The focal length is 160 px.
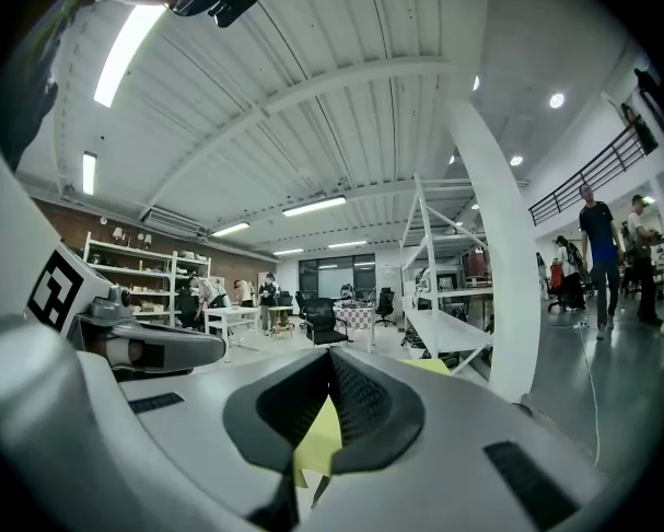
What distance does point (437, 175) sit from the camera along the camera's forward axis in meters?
2.319

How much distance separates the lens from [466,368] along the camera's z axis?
132.4 centimetres

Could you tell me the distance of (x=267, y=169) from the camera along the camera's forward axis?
220.2cm

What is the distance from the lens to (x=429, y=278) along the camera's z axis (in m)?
1.351

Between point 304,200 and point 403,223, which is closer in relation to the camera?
point 304,200

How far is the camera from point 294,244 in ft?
16.769

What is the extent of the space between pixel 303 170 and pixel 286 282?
379.8 centimetres

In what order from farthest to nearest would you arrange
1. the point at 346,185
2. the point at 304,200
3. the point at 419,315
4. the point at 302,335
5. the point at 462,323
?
the point at 302,335 > the point at 304,200 > the point at 346,185 > the point at 419,315 > the point at 462,323

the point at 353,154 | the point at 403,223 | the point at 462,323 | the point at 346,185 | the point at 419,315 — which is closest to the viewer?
the point at 462,323

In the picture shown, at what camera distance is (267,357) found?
7.890ft

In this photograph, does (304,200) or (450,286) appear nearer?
(450,286)

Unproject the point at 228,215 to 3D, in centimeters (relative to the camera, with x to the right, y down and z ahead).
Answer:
(-244.0, -119.9, 342.5)

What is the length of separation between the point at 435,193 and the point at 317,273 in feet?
13.699

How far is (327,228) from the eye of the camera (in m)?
4.685

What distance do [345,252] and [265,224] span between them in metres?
2.486

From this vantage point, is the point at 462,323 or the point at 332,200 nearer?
the point at 462,323

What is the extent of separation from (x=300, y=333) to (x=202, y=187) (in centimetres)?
378.0

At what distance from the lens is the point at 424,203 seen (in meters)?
1.137

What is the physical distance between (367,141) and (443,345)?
7.679 feet

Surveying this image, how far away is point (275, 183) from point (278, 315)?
9.035ft

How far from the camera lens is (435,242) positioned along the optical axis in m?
1.194

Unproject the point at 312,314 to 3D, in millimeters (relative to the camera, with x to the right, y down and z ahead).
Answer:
(-303, 753, 2489)

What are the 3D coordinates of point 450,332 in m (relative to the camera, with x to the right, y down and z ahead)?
(1.123, 0.628, 1.323)
